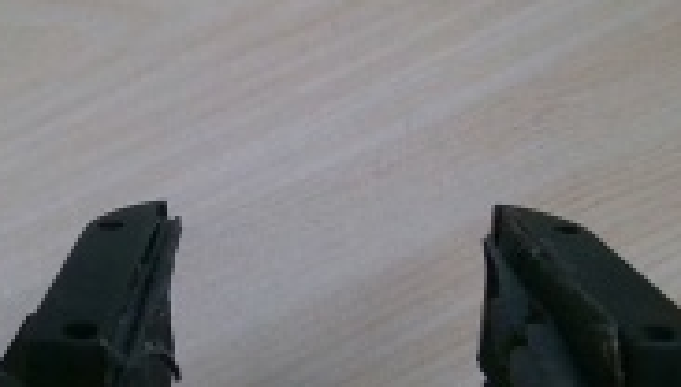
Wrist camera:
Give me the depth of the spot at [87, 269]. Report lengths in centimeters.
8.0 cm or so.

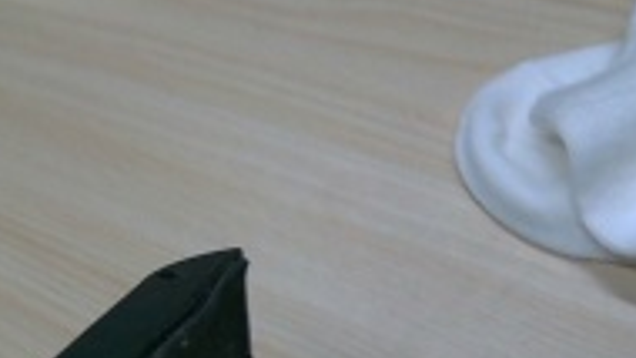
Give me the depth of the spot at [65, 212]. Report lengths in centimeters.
22.2 cm or so.

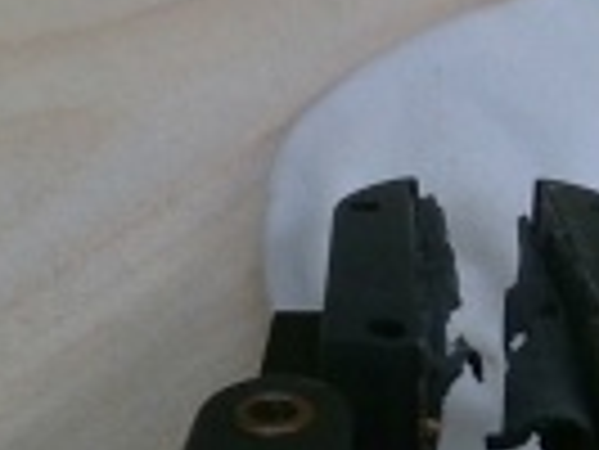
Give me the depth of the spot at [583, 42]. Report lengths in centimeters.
15.5 cm or so.

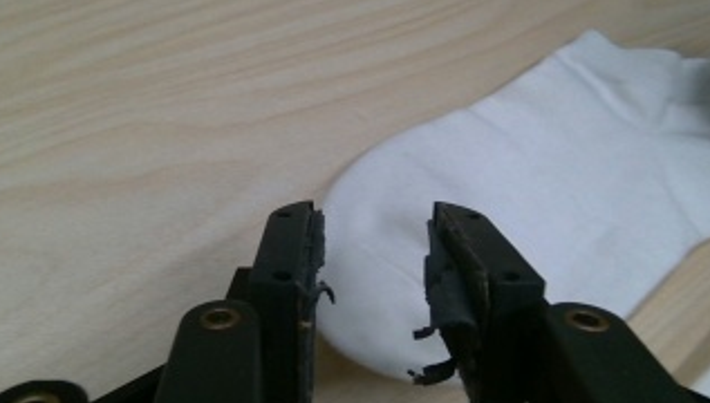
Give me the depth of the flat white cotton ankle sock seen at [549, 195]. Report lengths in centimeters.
16.4 cm or so.

